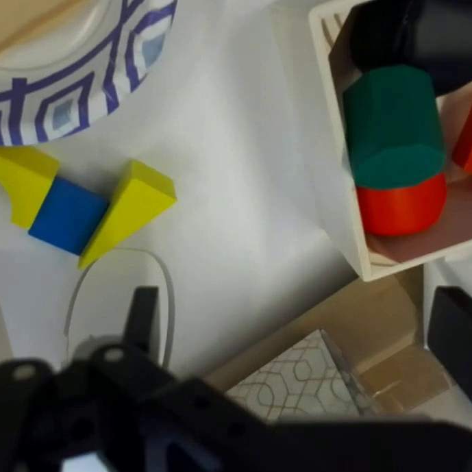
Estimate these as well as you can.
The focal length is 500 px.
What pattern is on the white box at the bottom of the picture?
Gold hexagon-like outlines
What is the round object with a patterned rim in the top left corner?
Plate
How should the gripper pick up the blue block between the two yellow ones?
Grip two opposite flat sides
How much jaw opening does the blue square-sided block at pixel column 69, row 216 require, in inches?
1.1
